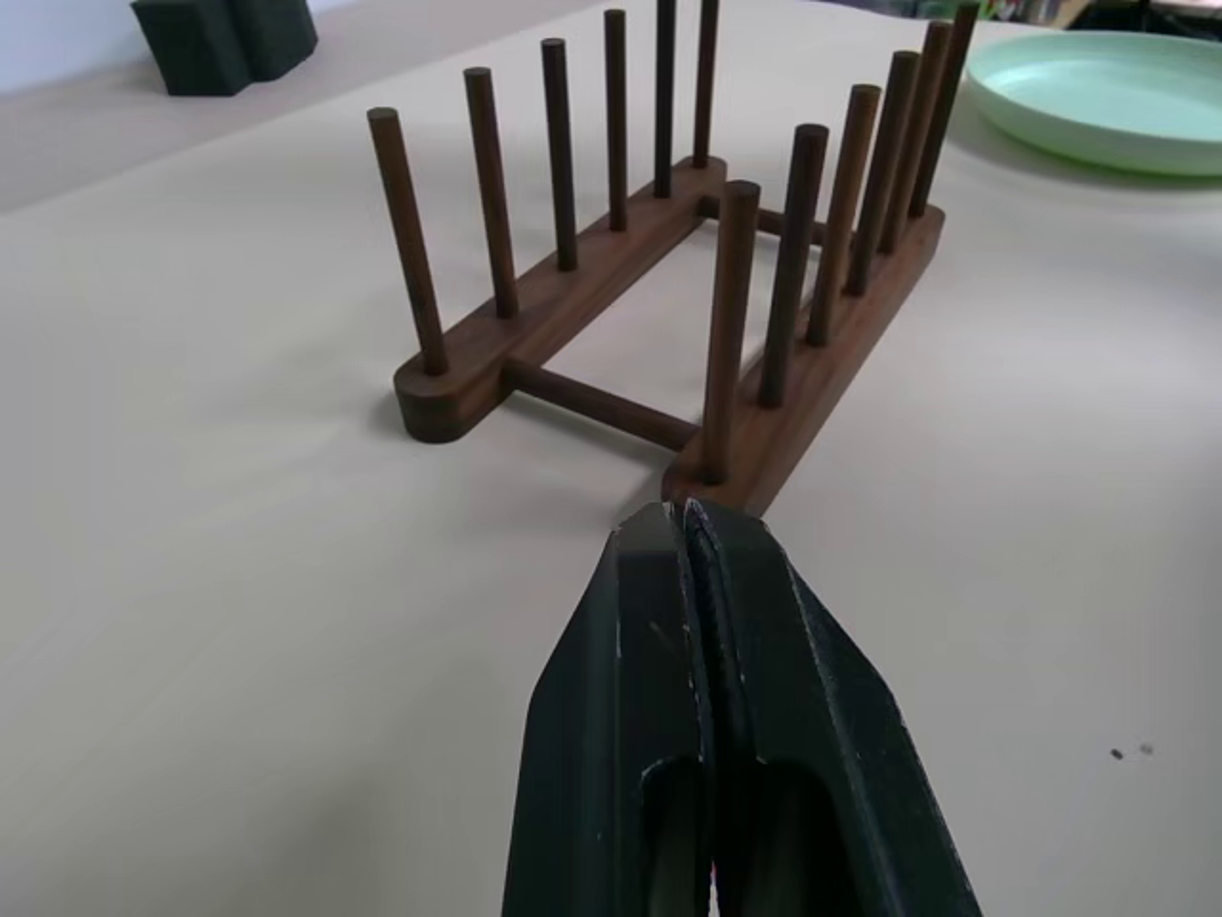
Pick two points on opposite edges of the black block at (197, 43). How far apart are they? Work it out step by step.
Real span ≈ 5.3 cm
Edge pixels: (155, 57), (234, 31)
Apparent span = √((234 - 155)² + (57 - 31)²) = 83 px
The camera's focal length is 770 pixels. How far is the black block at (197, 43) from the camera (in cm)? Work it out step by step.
Distance from the camera = focal length · real span / apparent span = 770 · 5.3 / 83 = 49.2 cm
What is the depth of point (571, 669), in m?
0.068
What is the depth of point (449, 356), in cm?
24.3
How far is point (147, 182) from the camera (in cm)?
39.3
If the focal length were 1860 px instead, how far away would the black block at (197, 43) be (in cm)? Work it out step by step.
Distance from the camera = focal length · real span / apparent span = 1860 · 5.3 / 83 = 118.8 cm
